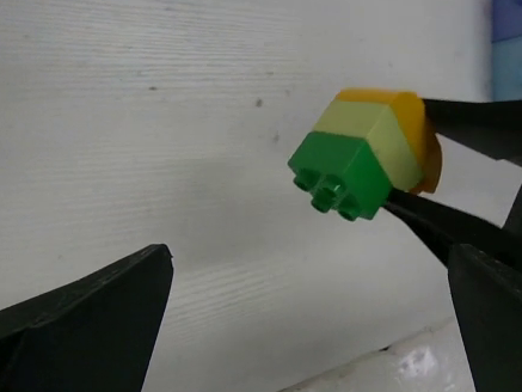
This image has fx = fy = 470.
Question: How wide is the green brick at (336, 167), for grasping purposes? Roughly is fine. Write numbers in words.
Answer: Thirty millimetres.

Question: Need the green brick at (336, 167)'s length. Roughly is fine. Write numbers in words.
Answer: Forty-six millimetres.

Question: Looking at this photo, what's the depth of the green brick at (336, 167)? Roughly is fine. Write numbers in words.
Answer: One hundred eighty-seven millimetres.

